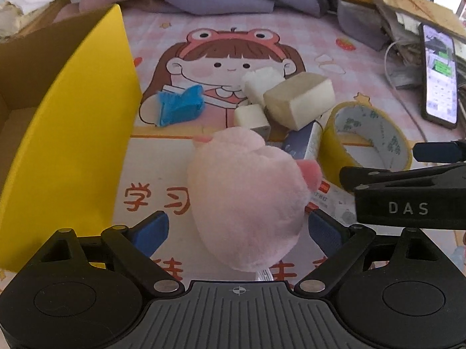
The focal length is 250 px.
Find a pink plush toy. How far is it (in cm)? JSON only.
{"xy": [246, 200], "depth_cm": 12.5}
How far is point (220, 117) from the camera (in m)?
0.25
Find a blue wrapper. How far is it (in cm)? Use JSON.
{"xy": [179, 105], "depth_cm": 23.5}
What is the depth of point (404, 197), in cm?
9.0
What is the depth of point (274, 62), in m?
0.31
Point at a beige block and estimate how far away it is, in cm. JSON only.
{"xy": [298, 103], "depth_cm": 19.5}
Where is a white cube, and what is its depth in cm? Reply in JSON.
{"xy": [251, 118], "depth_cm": 22.2}
